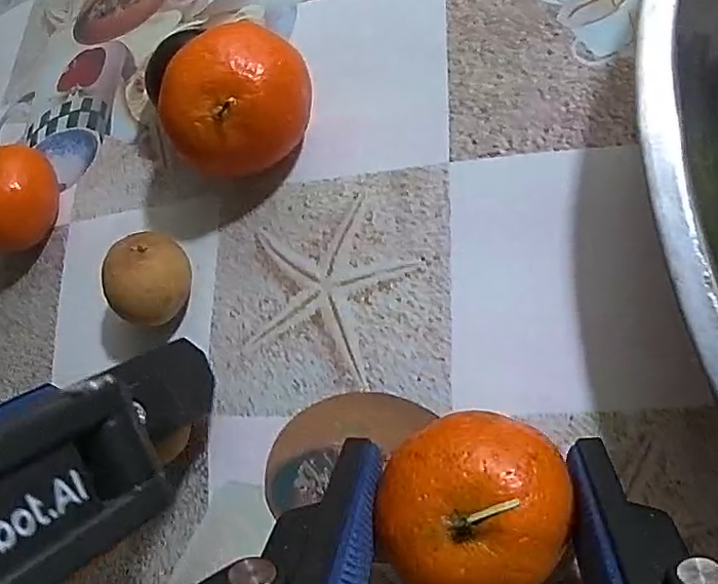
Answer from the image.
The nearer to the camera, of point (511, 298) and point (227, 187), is point (511, 298).
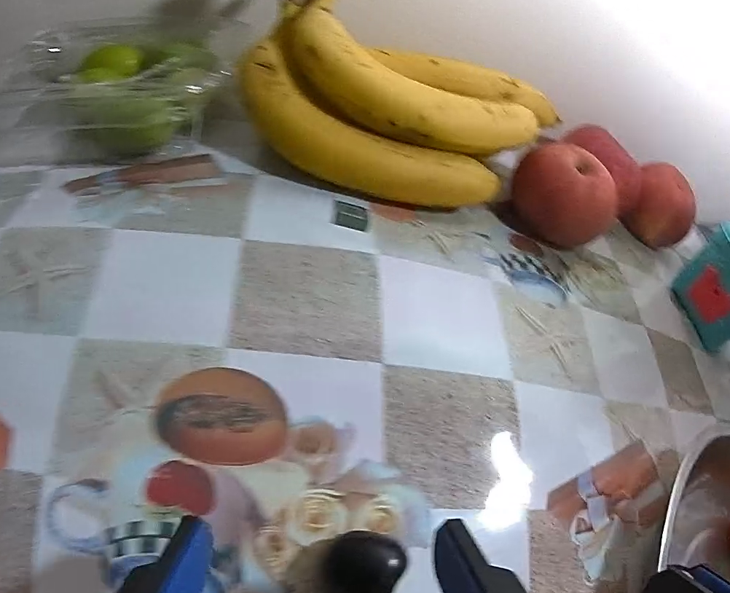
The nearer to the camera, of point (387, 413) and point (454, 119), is point (387, 413).
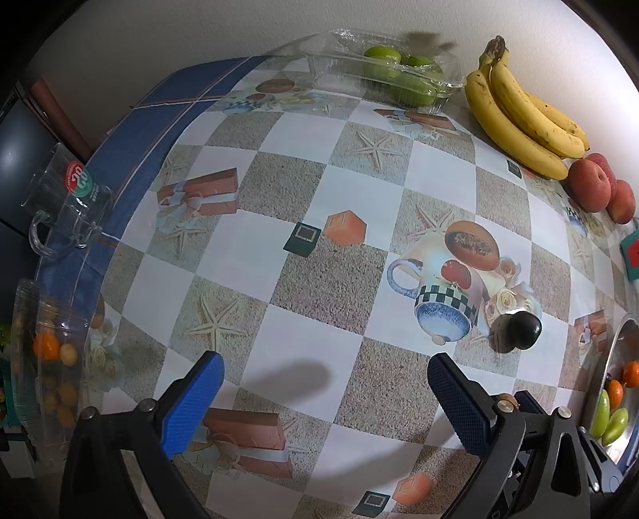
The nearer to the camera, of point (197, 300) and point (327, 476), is point (327, 476).
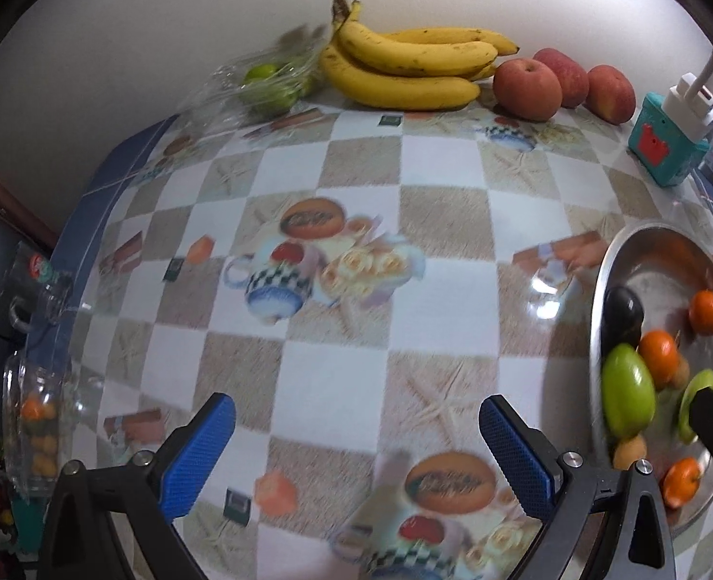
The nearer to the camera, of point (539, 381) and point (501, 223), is point (539, 381).
